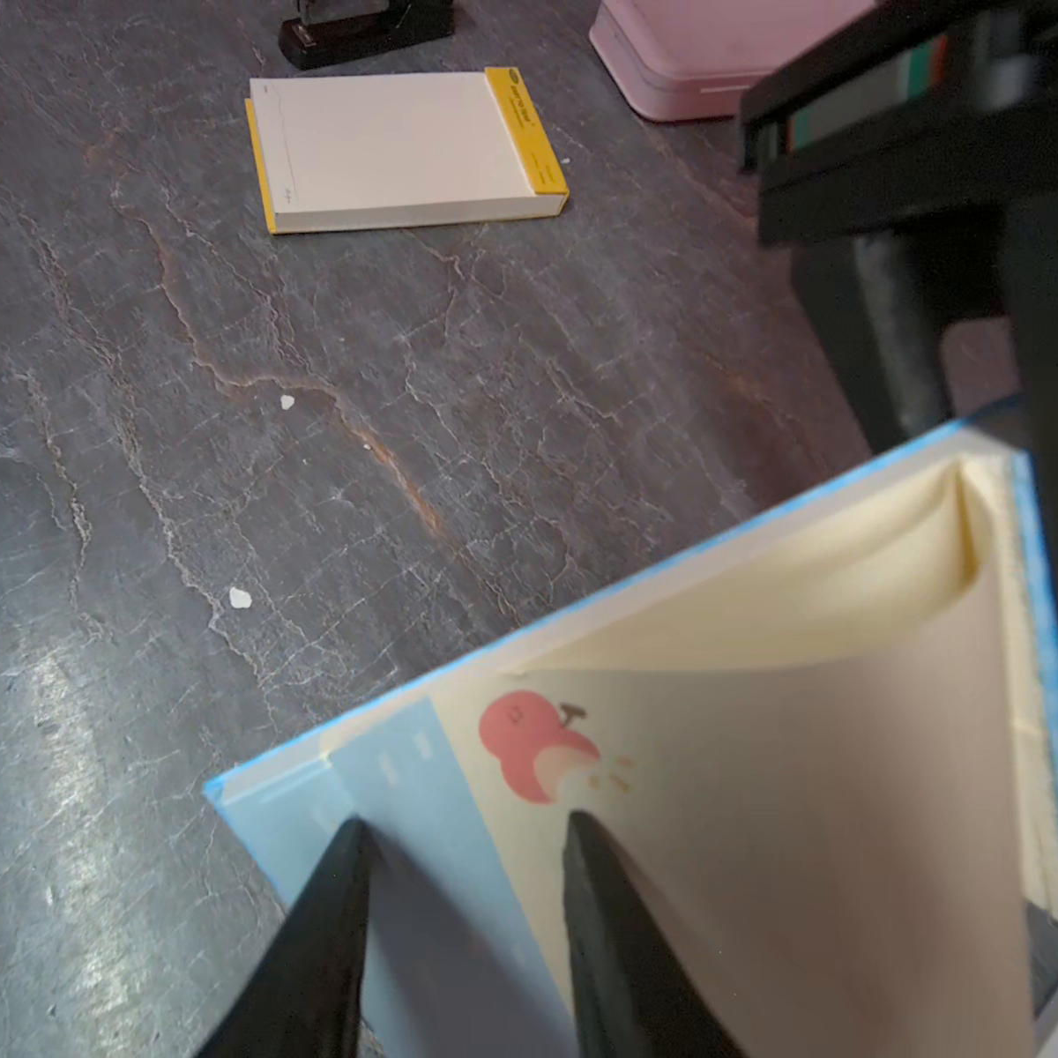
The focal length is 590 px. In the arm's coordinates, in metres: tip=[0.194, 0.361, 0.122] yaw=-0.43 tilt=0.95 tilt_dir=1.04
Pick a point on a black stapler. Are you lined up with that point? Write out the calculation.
Black stapler: pixel (324, 53)
Going straight down, the gripper lands at: (460, 857)
Gap right in the image ≈ -0.065 m
Gap up in the image ≈ 0.368 m
Image right, in the arm's axes = (cos(yaw), sin(yaw)) = (cos(-0.43), sin(-0.43)) = (0.909, -0.417)
Image up, in the arm's axes = (-sin(yaw), cos(yaw)) = (0.417, 0.909)
Move = gap right × image right + gap up × image up = -0.065 × (0.909, -0.417) + 0.368 × (0.417, 0.909) = (0.094, 0.362) m
Target = tip + move = (0.194, 0.361) + (0.094, 0.362) = (0.288, 0.723) m
Length of the move = √(0.094² + 0.362²) = 0.374 m
Lined up (within 0.02 m)? 0.374 ≥ 0.02, so no
